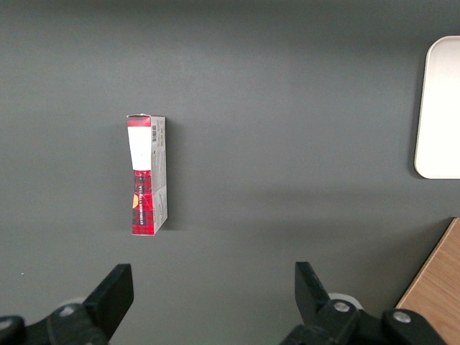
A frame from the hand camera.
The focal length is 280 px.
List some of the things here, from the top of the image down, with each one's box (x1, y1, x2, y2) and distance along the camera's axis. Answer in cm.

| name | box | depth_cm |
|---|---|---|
| white tray | [415, 36, 460, 179] | 54.7 |
| red white box | [127, 114, 167, 236] | 44.4 |
| brown wooden board | [397, 218, 460, 345] | 54.4 |

